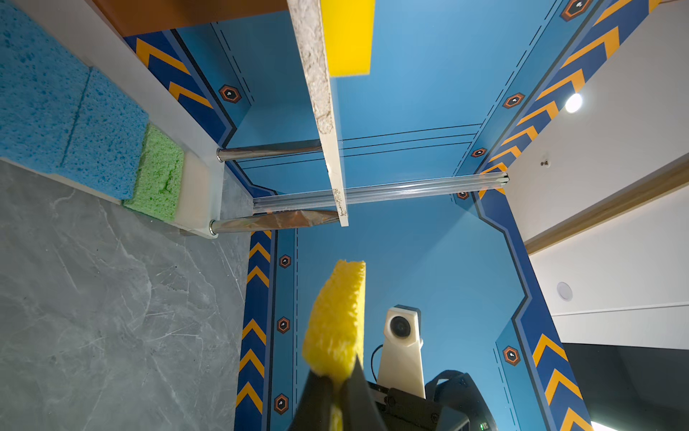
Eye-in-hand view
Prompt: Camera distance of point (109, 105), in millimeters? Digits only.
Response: 286

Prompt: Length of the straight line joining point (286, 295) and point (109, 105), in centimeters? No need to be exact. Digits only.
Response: 67

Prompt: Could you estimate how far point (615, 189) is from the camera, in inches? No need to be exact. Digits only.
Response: 60

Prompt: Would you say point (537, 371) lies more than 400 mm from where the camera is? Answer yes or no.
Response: yes

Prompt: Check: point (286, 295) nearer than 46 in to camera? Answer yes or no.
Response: yes

